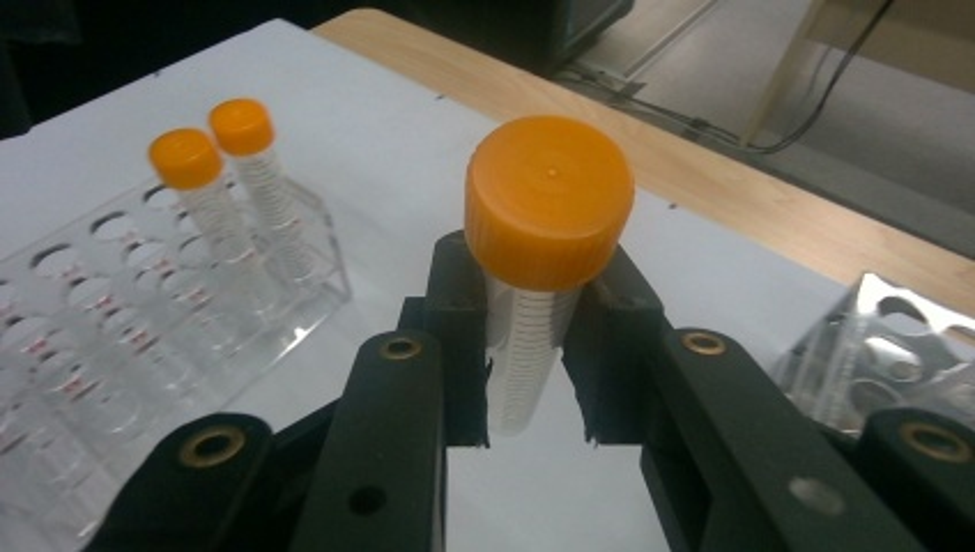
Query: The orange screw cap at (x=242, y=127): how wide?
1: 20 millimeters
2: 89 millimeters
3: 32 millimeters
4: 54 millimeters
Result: 1: 20 millimeters
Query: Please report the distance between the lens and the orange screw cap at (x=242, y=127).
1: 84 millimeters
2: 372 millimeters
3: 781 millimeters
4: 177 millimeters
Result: 4: 177 millimeters
